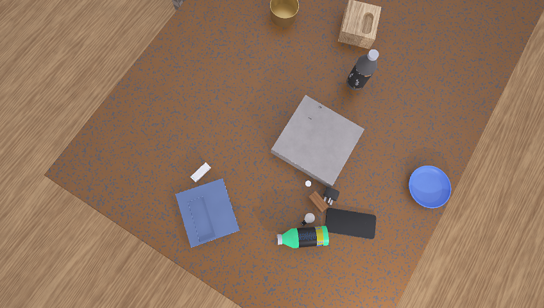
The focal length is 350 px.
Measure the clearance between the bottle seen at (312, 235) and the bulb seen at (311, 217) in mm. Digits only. 7
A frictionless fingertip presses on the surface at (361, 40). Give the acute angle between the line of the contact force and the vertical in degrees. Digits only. 90
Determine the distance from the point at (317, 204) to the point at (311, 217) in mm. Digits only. 45
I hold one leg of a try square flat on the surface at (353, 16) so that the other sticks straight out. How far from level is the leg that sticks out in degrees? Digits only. 90
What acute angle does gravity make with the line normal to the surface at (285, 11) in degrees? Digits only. 0
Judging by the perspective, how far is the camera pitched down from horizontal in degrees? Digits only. 77
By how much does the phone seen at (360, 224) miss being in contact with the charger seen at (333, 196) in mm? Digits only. 8
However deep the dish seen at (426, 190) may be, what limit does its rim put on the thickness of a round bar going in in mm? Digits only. 131
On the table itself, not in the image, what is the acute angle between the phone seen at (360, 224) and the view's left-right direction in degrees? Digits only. 9
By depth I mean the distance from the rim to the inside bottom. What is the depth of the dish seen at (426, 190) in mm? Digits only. 20
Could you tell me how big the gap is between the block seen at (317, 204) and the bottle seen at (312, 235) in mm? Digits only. 40
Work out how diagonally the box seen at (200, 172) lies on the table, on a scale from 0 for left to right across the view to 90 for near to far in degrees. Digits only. 46
